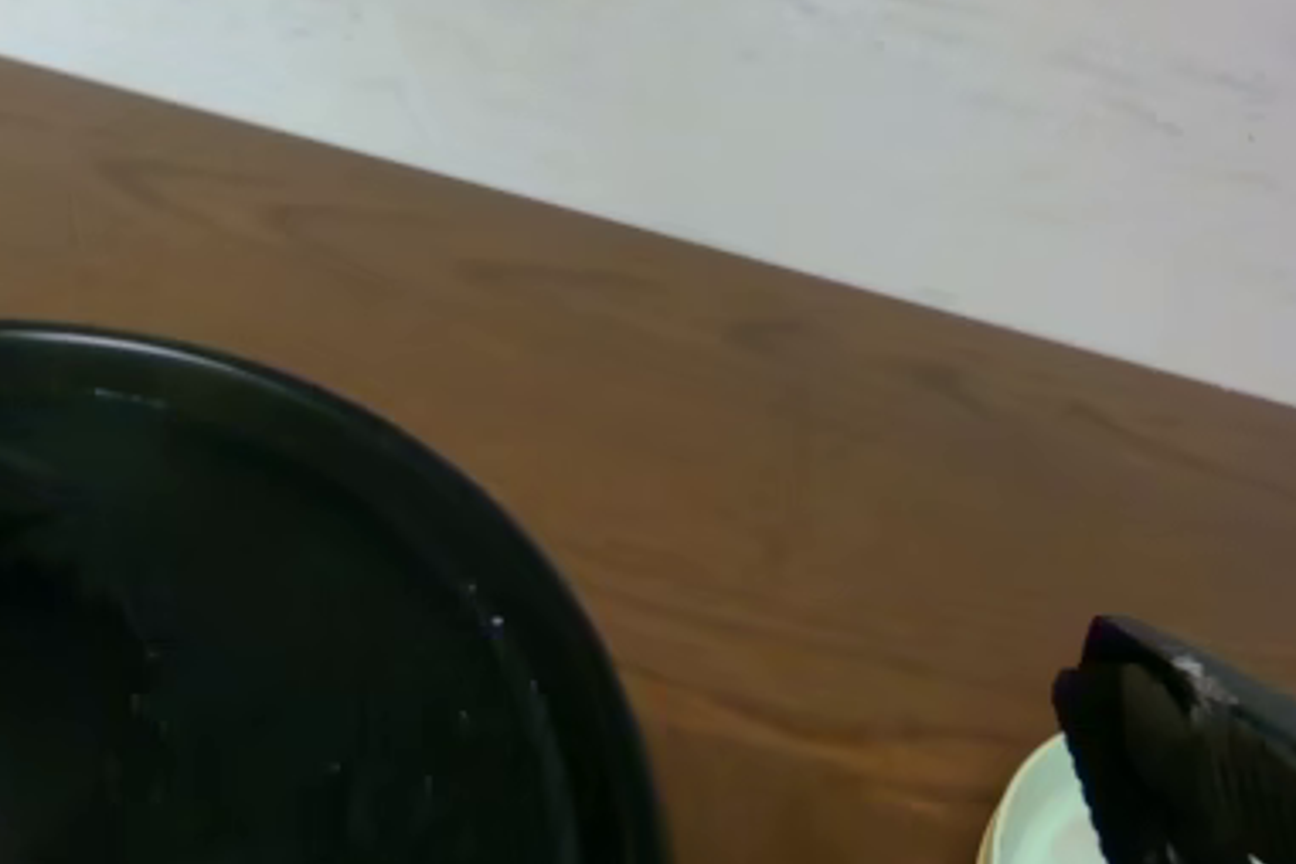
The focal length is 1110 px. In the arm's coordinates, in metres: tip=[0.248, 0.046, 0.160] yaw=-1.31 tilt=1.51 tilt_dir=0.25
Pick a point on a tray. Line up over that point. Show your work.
Tray: at (96, 498)
Where the gripper would land: below the image
Offset right in the image ≈ -0.103 m
Offset up in the image ≈ 0.214 m
Image right, in the arm's axes = (cos(yaw), sin(yaw)) = (cos(-1.31), sin(-1.31)) = (0.258, -0.966)
Image up, in the arm's axes = (-sin(yaw), cos(yaw)) = (0.966, 0.258)
Move = offset right × image right + offset up × image up = -0.103 × (0.258, -0.966) + 0.214 × (0.966, 0.258) = (0.180, 0.155) m
Goal = tip + move = (0.248, 0.046) + (0.180, 0.155) = (0.428, 0.201) m
Length of the move = √(0.180² + 0.155²) = 0.238 m
Already lined up (within 0.02 m)? 0.238 ≥ 0.02, so no
